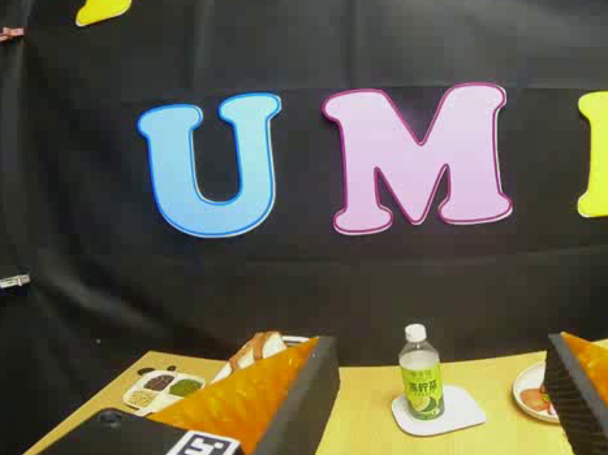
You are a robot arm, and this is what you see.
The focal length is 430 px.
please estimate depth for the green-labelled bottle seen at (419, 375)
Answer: 0.579 m
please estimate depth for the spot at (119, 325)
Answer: 1.072 m
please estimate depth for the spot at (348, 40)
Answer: 0.755 m
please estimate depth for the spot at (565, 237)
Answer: 0.760 m
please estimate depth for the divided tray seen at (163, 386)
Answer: 0.825 m
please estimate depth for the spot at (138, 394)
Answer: 0.789 m
